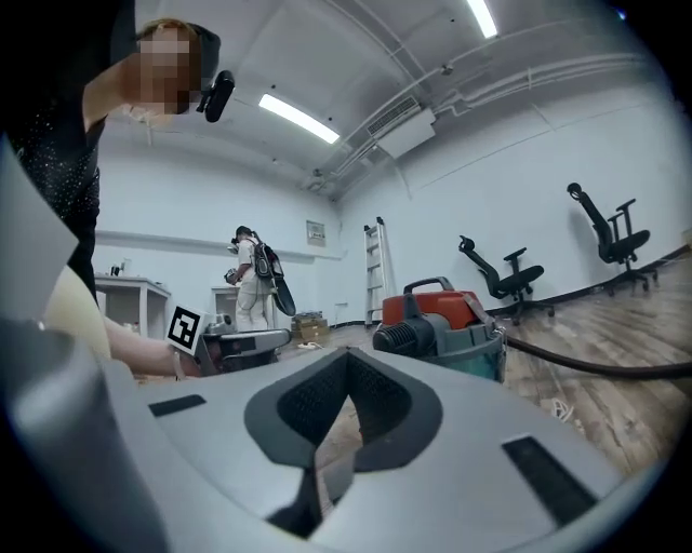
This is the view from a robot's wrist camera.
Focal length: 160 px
what depth is the point at column 300, row 210 at
[feet] Leave out the unit.
Answer:
10.9
How far from the camera would you say the point at column 316, row 187 is in feet? Leave out the unit.
Answer:
11.6
depth of the vacuum cleaner located at column 443, row 319
[feet] Leave out the unit.
Answer:
0.9
Depth reading at the point at column 302, row 243 in feet? Leave out the unit.
Answer:
10.6
How big is the depth gap between the point at column 311, row 282 and the point at column 228, row 300 in feet? Leave out the unit.
Answer:
4.5
Is the camera more than 5 ft away from the point at column 394, row 273?
Answer:
yes
How far from the camera would you say the point at column 487, row 237 is in feet? Leave out the unit.
Answer:
5.9
The vacuum cleaner located at column 443, row 319 to the point at column 300, row 210, how far in feet? Leave out the unit.
Answer:
11.8
